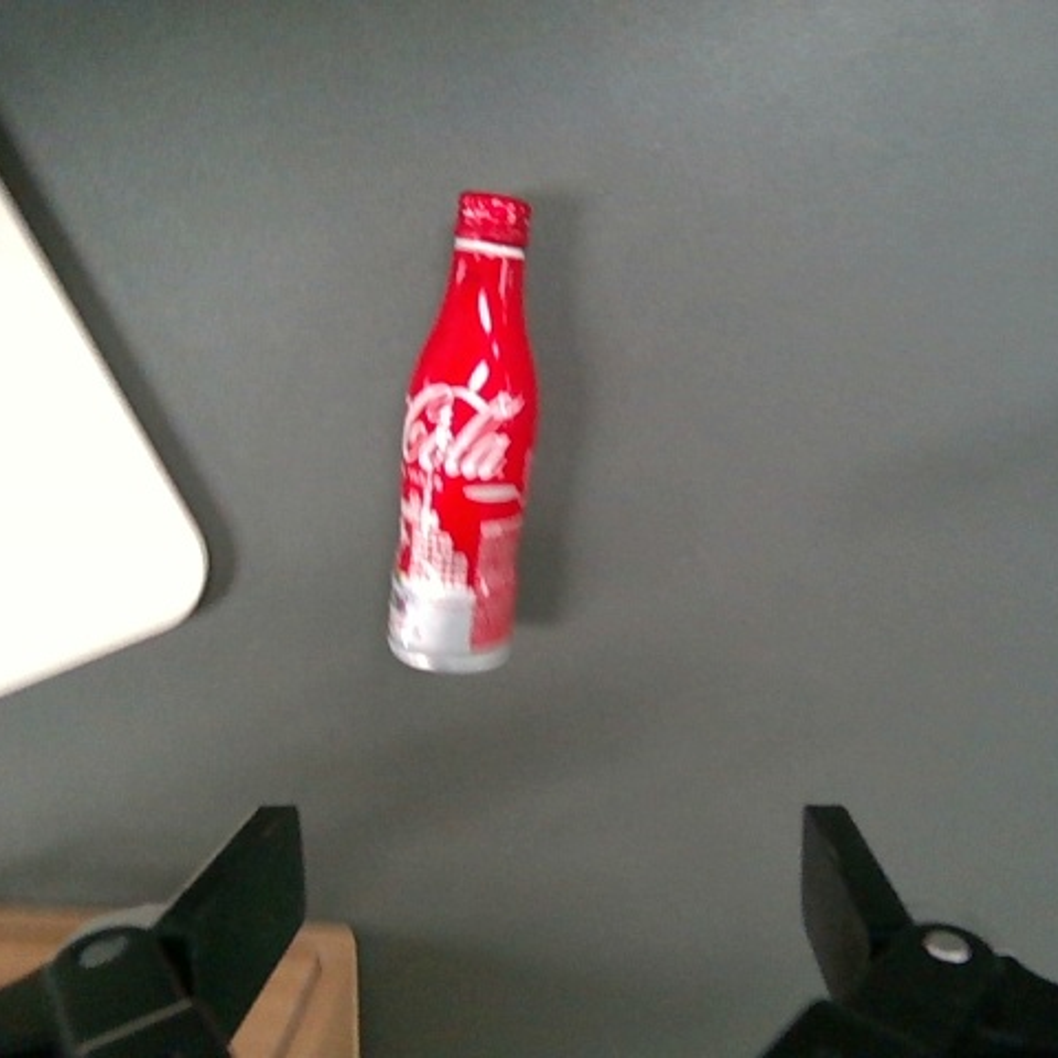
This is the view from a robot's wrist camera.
[request] For my lab report, what is the width of the coke bottle?
[reply] Around 50 mm, I'd say.
[request] How far away does the coke bottle sit from the point where this was shot?
[reply] It's about 324 mm away.
[request] what length is the coke bottle
[reply] Looks like 186 mm.
